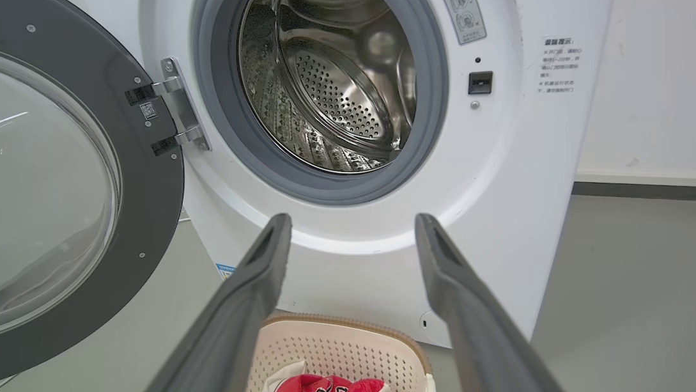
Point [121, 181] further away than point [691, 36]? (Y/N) N
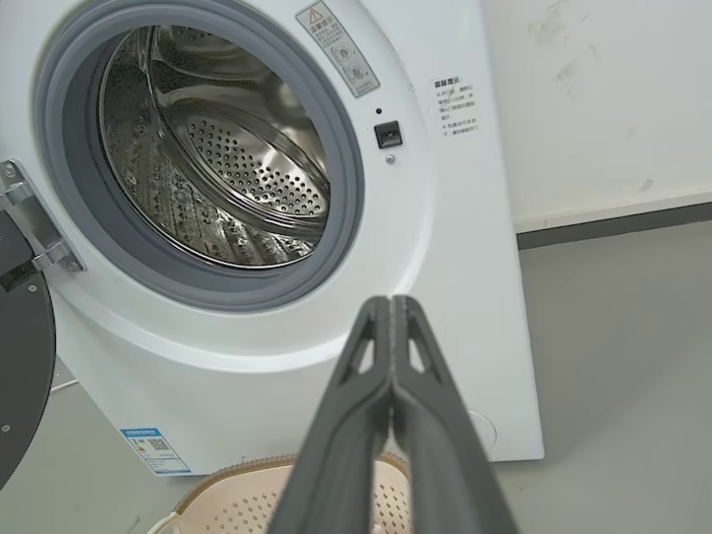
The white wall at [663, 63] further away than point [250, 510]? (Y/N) Y
